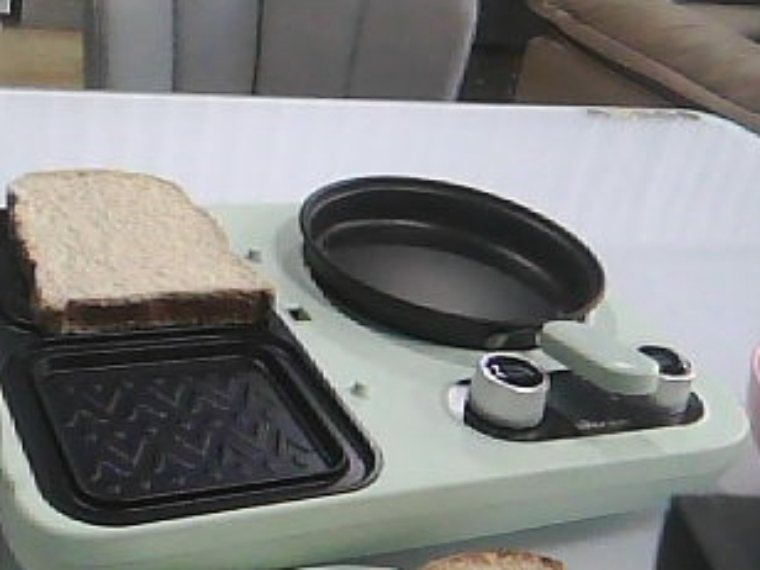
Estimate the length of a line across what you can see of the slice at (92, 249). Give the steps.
Real size ≈ 9.9 cm
Opposite edges: (20, 253), (227, 244)
Size in pixels = √((227 - 20)² + (253 - 244)²) = 207 px
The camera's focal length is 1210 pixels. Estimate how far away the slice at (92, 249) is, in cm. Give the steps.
Depth = focal length · real size / size in pixels = 1210 · 9.9 / 207 = 57.9 cm
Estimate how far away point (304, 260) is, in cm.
60.8
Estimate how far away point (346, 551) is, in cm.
48.0
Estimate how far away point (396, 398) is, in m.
0.53
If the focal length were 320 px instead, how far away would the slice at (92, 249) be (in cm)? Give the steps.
Depth = focal length · real size / size in pixels = 320 · 9.9 / 207 = 15.3 cm
